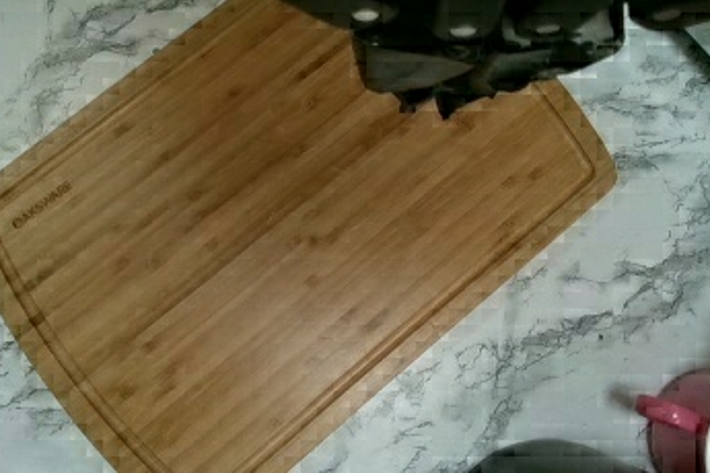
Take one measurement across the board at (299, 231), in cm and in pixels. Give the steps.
Actual size: about 29.6 cm
Edges: (155, 55), (409, 365)
Size in pixels = sqrt((409 - 155)^2 + (365 - 55)^2) = 401 px
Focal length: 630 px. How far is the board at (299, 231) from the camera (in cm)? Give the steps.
Depth = focal length * actual size / size in pixels = 630 * 29.6 / 401 = 46.5 cm
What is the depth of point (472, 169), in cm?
46.6
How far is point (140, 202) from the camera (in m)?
0.462
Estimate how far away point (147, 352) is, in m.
0.444
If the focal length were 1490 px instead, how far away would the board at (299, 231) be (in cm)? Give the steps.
Depth = focal length * actual size / size in pixels = 1490 * 29.6 / 401 = 110.0 cm
